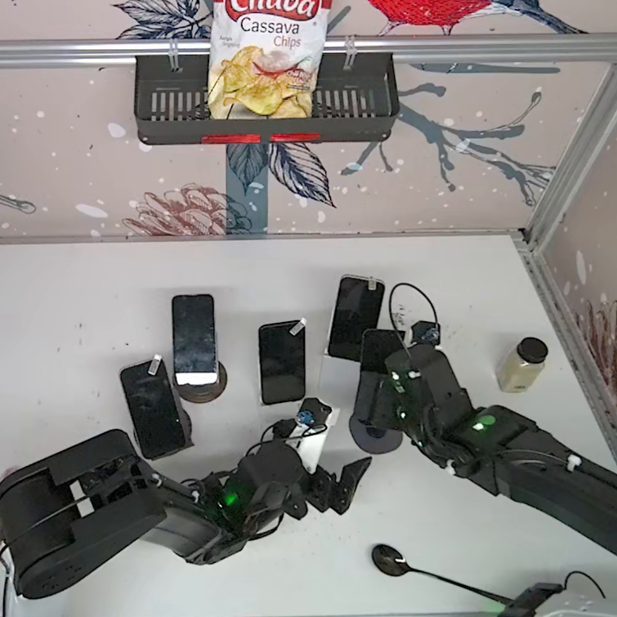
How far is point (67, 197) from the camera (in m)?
1.211
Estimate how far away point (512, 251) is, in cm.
122.8
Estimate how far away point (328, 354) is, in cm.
99.2
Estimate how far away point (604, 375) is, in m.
1.064
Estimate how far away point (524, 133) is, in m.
1.096
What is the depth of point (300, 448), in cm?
75.5
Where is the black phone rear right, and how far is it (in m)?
(350, 324), 0.976 m
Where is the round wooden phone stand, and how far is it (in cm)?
(198, 387), 95.8 cm
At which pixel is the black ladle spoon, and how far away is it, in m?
(388, 560), 0.810 m
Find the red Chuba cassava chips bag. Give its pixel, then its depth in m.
(270, 6), 0.844 m
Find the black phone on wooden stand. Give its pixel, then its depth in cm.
(194, 316), 96.1 cm
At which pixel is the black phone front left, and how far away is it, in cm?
(155, 414), 90.1 cm
